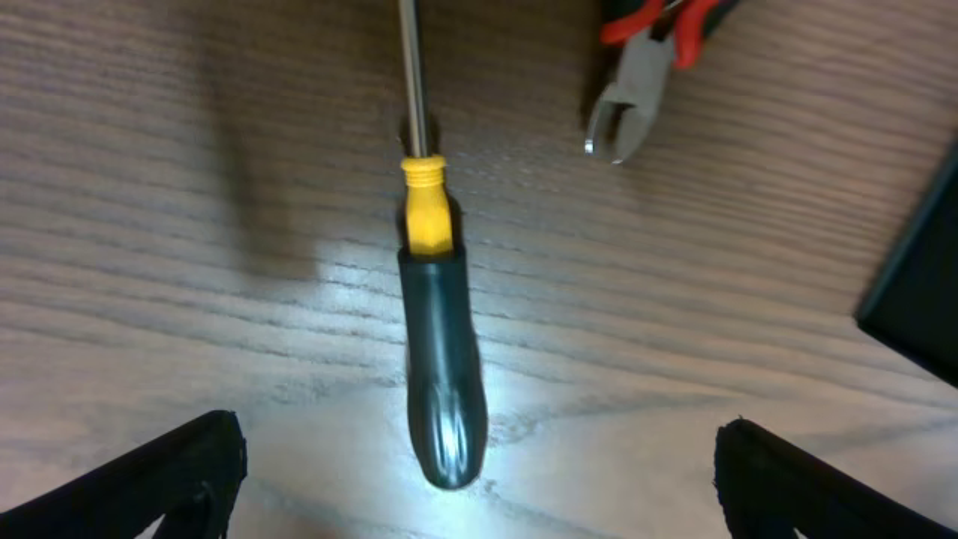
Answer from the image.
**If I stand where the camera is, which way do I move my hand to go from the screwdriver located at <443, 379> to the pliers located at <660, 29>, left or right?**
right

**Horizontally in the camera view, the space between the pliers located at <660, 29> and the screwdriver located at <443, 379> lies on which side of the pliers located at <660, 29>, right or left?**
left

